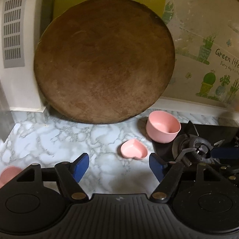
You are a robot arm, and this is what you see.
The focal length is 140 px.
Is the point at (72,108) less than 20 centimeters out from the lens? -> No
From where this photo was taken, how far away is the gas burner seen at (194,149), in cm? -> 35.2
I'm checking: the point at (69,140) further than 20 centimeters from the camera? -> Yes
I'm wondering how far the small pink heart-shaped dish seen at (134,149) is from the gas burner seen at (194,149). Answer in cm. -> 18.1
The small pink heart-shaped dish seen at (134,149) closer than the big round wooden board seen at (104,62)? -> No
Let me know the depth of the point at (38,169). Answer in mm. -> 81
